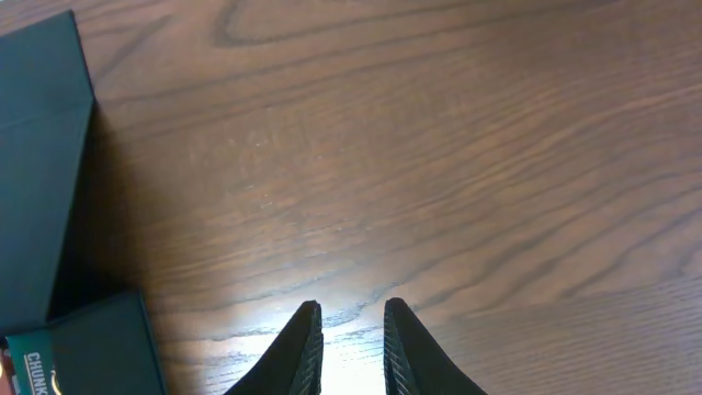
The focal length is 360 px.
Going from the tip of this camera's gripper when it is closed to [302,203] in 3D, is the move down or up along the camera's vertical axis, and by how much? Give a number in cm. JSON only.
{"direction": "up", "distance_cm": 2.9}

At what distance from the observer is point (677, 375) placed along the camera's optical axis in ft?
0.789

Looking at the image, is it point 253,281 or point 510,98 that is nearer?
point 510,98

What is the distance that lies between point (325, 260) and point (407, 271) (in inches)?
2.48

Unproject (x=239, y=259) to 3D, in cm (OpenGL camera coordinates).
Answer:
(-8.7, -5.1, -28.7)

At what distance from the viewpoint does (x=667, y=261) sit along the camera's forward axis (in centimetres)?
23.8

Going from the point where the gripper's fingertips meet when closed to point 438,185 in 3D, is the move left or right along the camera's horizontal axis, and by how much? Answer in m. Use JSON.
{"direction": "right", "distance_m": 0.066}

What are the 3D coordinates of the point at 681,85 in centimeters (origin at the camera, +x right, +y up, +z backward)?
(21.9, 7.3, -23.2)

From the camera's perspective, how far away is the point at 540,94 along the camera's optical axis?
0.805 feet

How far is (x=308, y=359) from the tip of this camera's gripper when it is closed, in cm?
2.5

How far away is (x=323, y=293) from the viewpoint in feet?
0.909

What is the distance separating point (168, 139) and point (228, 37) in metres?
0.096

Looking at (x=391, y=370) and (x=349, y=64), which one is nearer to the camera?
(x=391, y=370)

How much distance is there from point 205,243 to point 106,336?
0.095 metres

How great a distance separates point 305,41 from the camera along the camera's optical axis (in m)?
0.270

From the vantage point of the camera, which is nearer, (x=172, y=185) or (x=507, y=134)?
(x=507, y=134)

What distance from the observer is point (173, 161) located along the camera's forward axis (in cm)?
29.2

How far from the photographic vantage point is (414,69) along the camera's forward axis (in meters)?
0.258

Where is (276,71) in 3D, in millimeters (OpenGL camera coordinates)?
(-55, 96, -274)

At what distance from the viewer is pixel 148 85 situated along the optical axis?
29.2 centimetres

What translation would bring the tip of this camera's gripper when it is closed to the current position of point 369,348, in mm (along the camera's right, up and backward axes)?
(17, -83, -179)

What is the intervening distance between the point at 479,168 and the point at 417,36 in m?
0.105

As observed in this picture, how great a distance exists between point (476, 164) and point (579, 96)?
0.268 feet

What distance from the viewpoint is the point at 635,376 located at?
24.4 cm

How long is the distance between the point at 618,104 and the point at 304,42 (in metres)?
0.225
